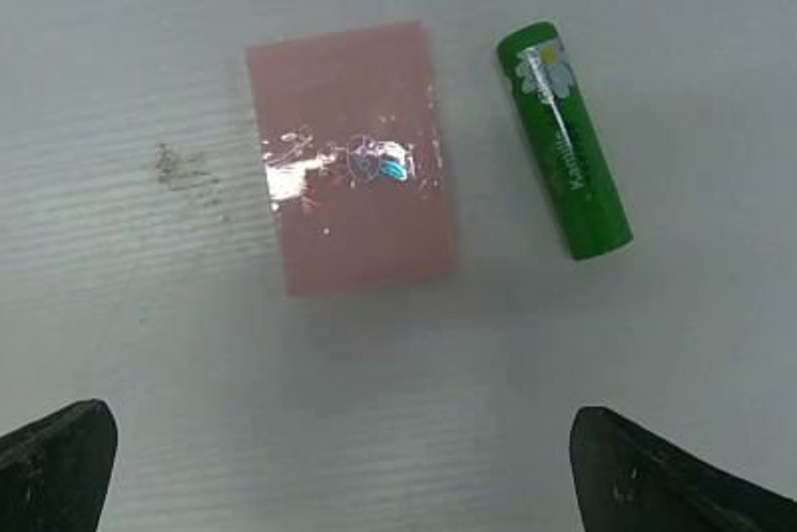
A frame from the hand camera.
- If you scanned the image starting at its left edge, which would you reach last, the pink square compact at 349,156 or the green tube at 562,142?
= the green tube
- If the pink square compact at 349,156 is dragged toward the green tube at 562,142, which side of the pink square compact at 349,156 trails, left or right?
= left
